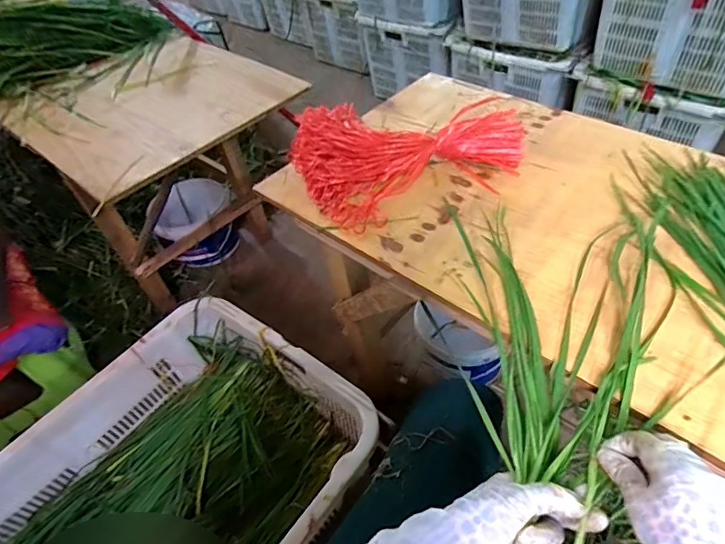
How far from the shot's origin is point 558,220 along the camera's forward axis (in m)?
0.583

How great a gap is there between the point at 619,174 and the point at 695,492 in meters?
0.458

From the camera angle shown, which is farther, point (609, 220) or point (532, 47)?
point (532, 47)

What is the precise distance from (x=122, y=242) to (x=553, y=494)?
55.44 inches

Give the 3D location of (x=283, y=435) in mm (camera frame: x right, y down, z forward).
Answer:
(-149, 311, 867)

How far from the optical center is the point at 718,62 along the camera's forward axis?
117.6 centimetres

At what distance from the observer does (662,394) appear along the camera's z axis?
0.411 m

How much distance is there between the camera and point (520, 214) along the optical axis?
59.6 cm

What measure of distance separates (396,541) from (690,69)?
1481mm

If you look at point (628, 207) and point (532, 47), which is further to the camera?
point (532, 47)

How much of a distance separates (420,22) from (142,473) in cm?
180.3

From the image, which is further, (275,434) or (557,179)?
(275,434)

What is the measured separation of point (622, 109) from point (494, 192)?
3.417 feet

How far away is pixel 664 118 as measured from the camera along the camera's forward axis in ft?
4.305

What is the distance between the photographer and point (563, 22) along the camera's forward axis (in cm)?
143.8

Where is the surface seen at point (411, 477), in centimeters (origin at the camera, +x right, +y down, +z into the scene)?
(5.8, 23.8, 52.1)

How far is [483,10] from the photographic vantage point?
163.6cm

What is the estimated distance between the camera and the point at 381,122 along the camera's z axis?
814 mm

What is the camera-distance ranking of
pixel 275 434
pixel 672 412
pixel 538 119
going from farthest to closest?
pixel 275 434
pixel 538 119
pixel 672 412

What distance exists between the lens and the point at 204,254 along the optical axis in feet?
4.690

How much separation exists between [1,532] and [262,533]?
0.422m

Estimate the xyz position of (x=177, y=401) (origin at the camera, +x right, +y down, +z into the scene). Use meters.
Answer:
(-0.366, 0.257, 0.920)

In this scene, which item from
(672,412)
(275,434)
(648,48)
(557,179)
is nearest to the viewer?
(672,412)
